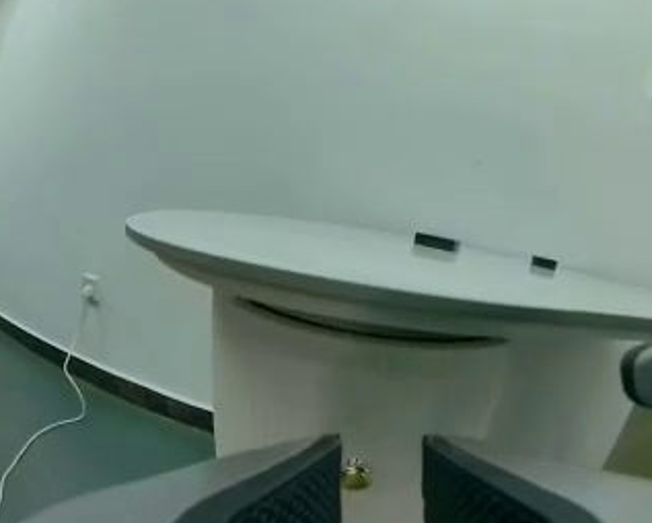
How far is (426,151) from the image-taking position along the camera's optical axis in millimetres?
728

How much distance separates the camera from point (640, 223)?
57.2 cm

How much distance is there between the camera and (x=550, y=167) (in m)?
0.640

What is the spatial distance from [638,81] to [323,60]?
883 millimetres

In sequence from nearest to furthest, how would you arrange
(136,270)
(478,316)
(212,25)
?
(478,316), (212,25), (136,270)

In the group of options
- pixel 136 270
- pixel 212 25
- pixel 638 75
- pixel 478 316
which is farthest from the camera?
pixel 136 270

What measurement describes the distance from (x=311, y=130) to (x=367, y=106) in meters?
0.159

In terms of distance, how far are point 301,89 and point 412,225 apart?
0.476m

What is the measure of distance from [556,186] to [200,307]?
3.529 ft

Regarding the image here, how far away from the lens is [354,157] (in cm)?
78.1

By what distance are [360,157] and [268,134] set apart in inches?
10.61

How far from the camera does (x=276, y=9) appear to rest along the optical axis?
79.7 cm

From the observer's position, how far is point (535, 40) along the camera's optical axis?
609 mm

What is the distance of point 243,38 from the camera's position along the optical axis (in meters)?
0.834

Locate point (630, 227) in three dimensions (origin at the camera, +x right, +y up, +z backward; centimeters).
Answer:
(79.6, 10.8, -58.3)

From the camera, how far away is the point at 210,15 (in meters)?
0.857

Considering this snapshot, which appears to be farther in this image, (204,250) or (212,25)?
(212,25)

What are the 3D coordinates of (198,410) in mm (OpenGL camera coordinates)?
(-472, -522, -1034)

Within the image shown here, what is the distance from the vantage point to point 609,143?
0.580 metres

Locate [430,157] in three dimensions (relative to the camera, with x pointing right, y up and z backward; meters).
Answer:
(0.254, 0.264, -0.726)

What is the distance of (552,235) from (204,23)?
121.1 centimetres

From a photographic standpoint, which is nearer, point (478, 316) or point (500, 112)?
point (478, 316)

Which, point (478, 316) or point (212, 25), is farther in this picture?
point (212, 25)
